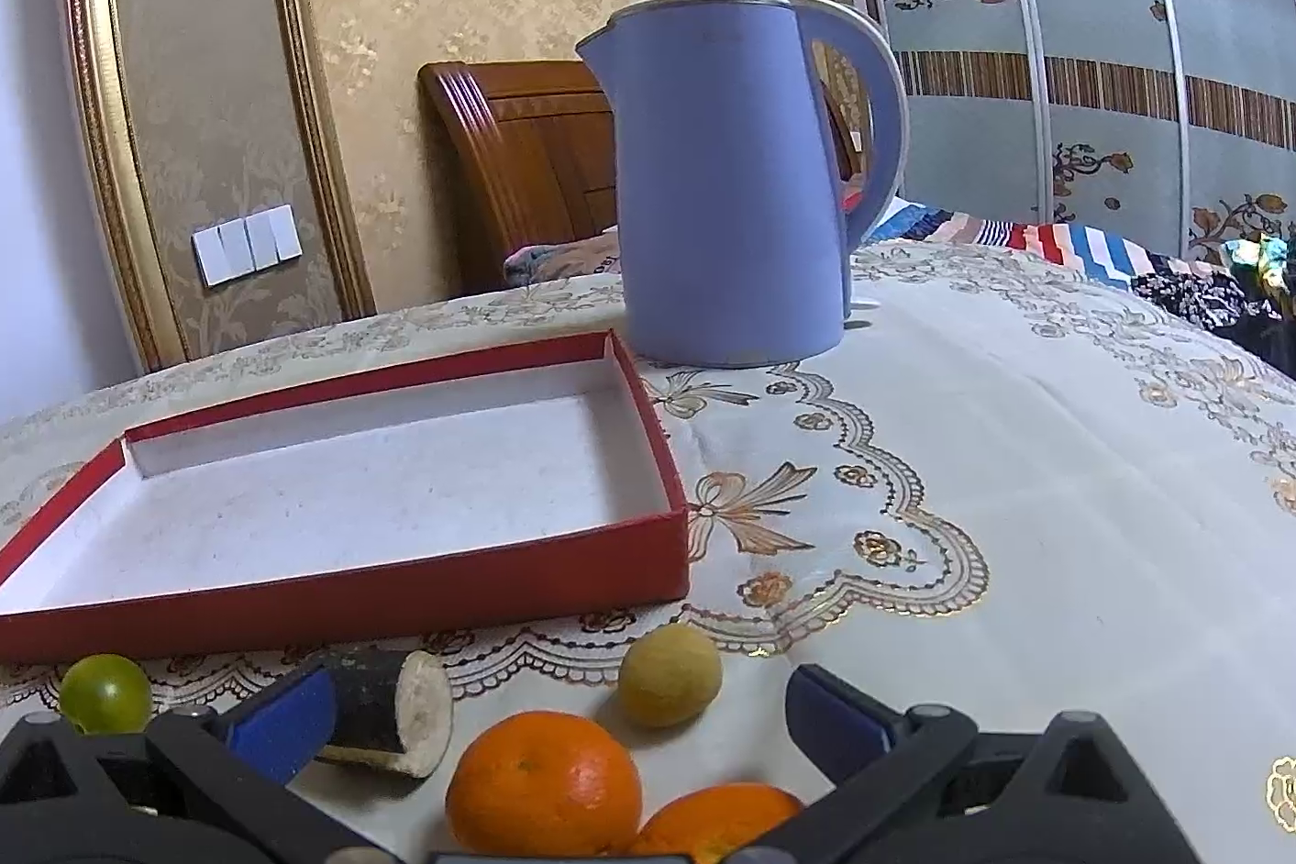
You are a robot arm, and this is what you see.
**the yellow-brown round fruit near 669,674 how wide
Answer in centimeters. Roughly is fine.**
3 cm.

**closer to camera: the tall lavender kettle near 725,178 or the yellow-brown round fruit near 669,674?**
The yellow-brown round fruit.

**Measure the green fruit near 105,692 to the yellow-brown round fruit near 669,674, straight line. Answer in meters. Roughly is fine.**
0.18 m.

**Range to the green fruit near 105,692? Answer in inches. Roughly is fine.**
7 in.

